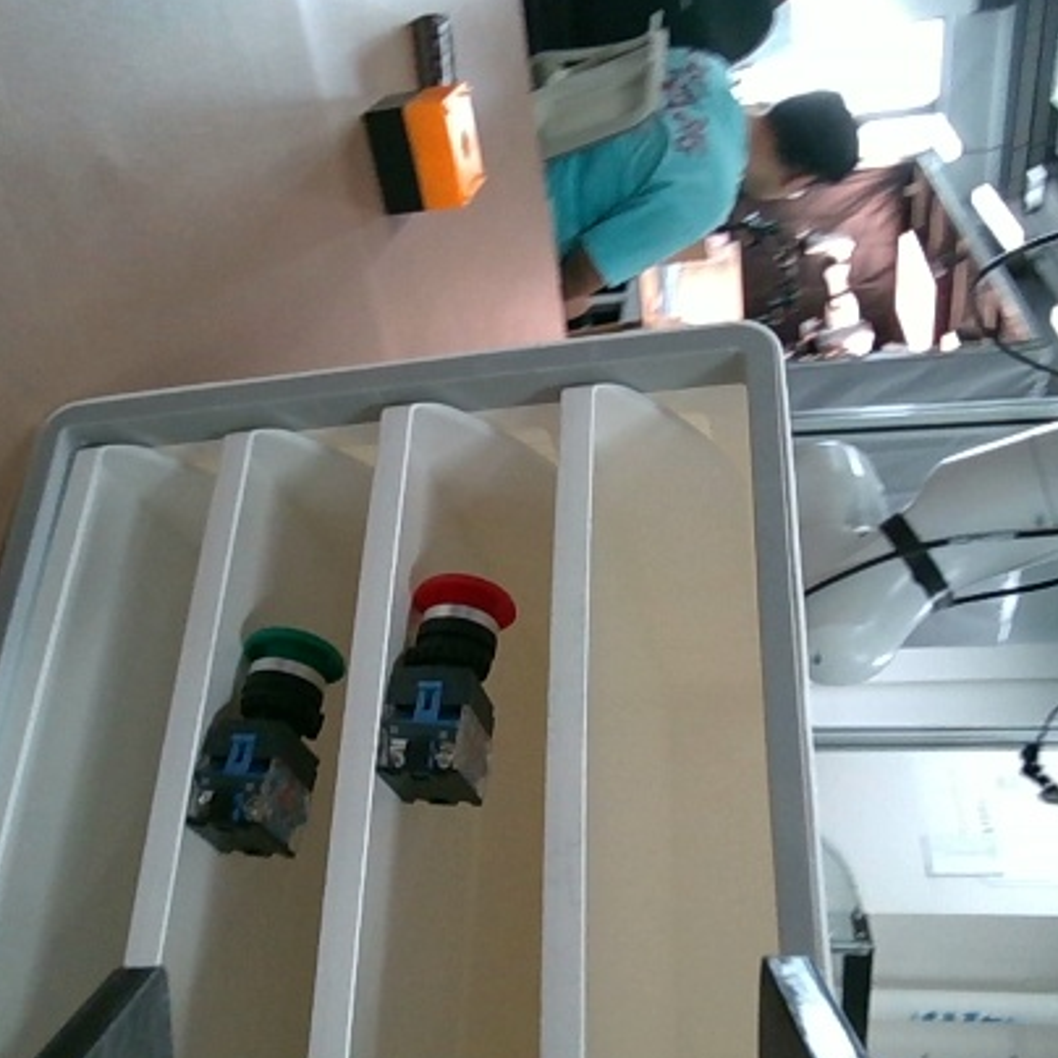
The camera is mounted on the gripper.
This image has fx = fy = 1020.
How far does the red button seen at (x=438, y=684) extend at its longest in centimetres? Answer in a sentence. The longest visible dimension of the red button seen at (x=438, y=684) is 8.0 cm.
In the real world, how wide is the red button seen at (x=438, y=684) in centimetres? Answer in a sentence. The red button seen at (x=438, y=684) measures 3.5 cm across.
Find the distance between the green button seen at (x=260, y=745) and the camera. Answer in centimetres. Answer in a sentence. The photo places the green button seen at (x=260, y=745) at a depth of 34.3 cm.
